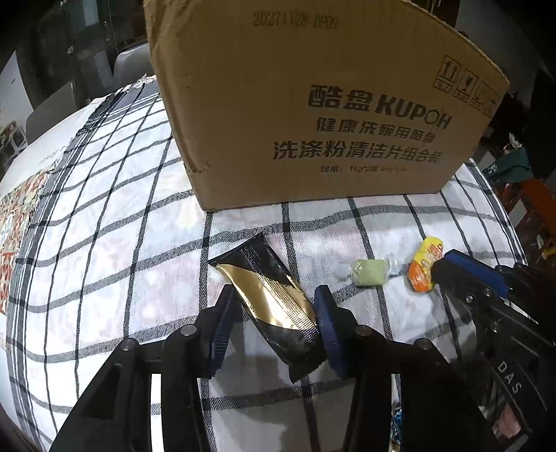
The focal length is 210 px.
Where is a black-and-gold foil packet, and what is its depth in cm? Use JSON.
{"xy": [275, 301], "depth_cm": 11.4}
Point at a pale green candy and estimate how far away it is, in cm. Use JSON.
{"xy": [367, 272], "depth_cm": 12.7}
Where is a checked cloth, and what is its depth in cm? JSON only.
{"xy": [118, 242], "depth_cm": 14.2}
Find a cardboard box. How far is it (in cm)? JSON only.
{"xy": [288, 99], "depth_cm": 8.3}
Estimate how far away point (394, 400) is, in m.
0.092
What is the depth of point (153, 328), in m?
0.113
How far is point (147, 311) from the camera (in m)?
0.119
